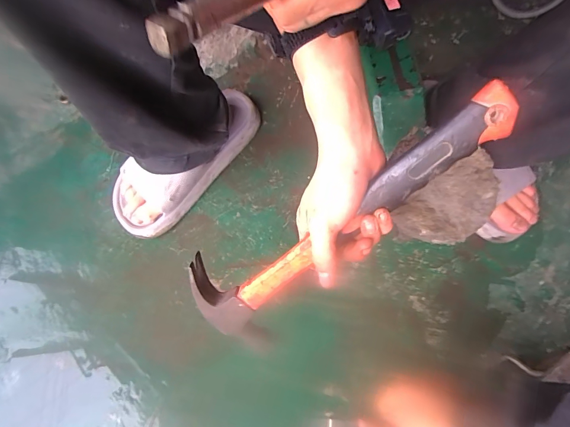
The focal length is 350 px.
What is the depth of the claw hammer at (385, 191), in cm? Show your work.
Opposite edges: (207, 321), (495, 79)
Physical size across the line of sight ~ 32.0 cm
Size in the image = sqrt((495 - 207)**2 + (321 - 79)**2) = 376 px
Depth = focal length * physical size / size in the image = 350 * 32.0 / 376 = 29.8 cm
